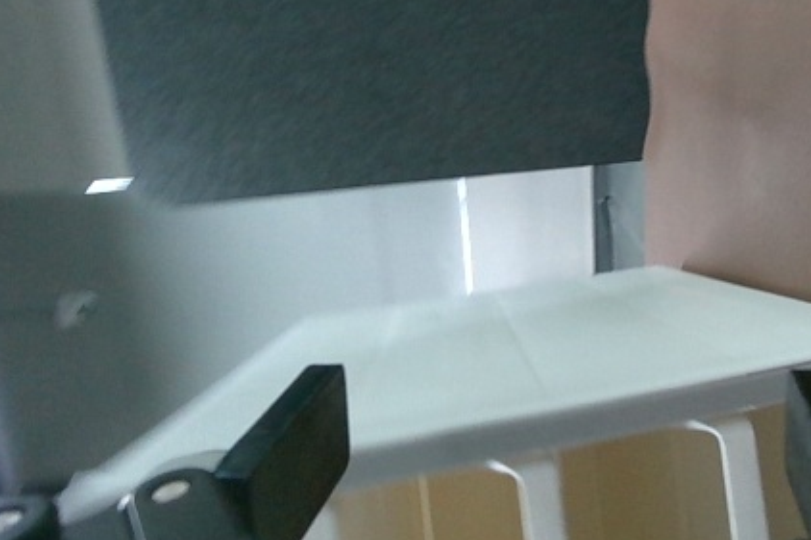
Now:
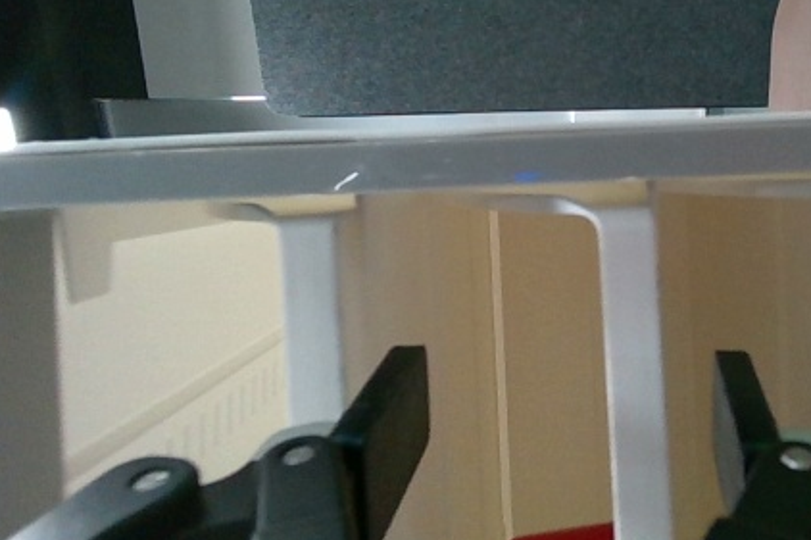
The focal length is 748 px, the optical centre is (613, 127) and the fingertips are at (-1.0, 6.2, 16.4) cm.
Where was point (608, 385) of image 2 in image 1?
out of view
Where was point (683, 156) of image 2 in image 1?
[572, 426]
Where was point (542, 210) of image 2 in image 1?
[472, 469]
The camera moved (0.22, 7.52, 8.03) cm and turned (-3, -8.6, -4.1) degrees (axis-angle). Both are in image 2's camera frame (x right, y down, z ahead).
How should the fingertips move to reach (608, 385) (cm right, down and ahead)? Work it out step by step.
Match in image 1: out of view, so can't triangulate
Depth by eye ≈ 15.5 cm
Right of the camera = (x - centre x) × depth / focal length = (608 - 613) × 15.5 / 748 = -0.1 cm
Down from the camera = (y - centre y) × depth / focal length = (385 - 127) × 15.5 / 748 = 5.3 cm
Offset = (right, down, depth) - fingertips = (-0.1, 5.3, 15.5) - (-1.0, 6.2, 16.4) = (0.9, -0.9, -0.9) cm
Would closing now pinch that exact spot? yes
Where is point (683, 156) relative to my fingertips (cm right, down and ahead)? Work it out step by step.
Match in image 1: (572, 426)
Lens distortion: small
Without the rotation = (572, 426) rotated by (3, 8.6, 4.1) degrees = (665, 382)
Disparity in y = 382 - 156 = 226 px
Pixels from centre = 382 - 127 = 255 px
Depth = (focal length × move down - pixels from centre × move ahead) / disparity = (748 × 7.52 - 255 × 8.03) / 226 = (5624.96 - 2047.65) / 226 = 3577.31 / 226 = 15.8 cm
Right of the camera = (x - centre x) × depth / focal length = (683 - 613) × 15.8 / 748 = 1.5 cm
Down from the camera = (y - centre y) × depth / focal length = (156 - 127) × 15.8 / 748 = 0.6 cm
Offset = (right, down, depth) - fingertips = (1.5, 0.6, 15.8) - (-1.0, 6.2, 16.4) = (2.5, -5.6, -0.6) cm
Would closing now pinch that exact spot? no
